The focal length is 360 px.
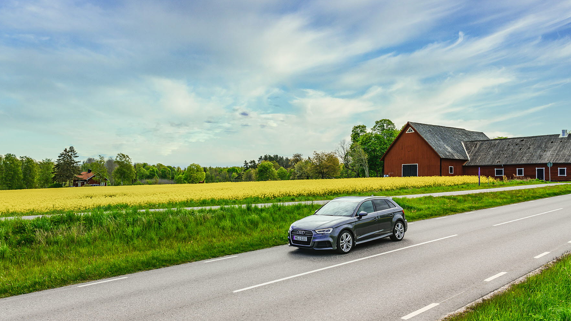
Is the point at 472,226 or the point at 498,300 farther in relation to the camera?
the point at 472,226

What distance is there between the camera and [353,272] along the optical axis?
8040mm

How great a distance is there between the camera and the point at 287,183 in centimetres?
4855

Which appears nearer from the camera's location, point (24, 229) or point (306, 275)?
point (306, 275)

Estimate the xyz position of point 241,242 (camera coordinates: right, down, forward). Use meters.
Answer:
(-1.51, 2.78, 12.11)

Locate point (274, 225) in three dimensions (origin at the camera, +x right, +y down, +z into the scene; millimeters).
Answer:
(-441, 2741, 14924)

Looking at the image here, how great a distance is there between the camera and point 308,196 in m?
28.4

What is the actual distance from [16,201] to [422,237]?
3462 centimetres

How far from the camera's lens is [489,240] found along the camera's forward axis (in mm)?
11116

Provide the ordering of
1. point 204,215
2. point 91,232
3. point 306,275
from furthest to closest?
point 204,215 → point 91,232 → point 306,275

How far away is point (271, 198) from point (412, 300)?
21.5 metres

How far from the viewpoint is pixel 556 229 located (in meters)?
12.7

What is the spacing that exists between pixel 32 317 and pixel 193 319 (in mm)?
2949

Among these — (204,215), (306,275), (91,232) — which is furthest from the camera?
(204,215)

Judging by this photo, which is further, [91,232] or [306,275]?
[91,232]

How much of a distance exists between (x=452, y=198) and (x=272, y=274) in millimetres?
19740

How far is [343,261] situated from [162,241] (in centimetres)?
688

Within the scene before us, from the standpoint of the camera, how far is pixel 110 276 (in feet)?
29.5

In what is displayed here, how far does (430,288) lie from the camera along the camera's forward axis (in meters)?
6.69

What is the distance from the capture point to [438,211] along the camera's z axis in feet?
62.8

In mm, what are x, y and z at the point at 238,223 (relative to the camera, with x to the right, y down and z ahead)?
(-1971, 2645, 14863)

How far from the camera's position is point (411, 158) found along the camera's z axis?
5477 centimetres

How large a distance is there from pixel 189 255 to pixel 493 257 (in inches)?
328
